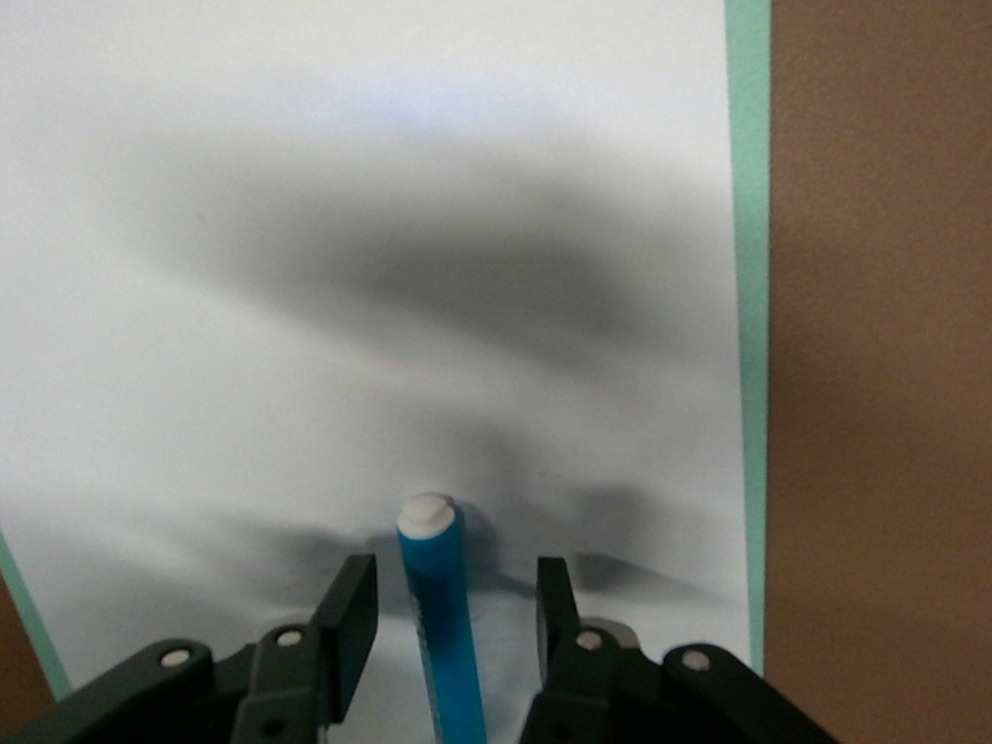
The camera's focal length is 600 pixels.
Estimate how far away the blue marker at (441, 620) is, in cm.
16.7
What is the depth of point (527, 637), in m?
0.177
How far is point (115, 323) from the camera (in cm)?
15.2
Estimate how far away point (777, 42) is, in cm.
13.0
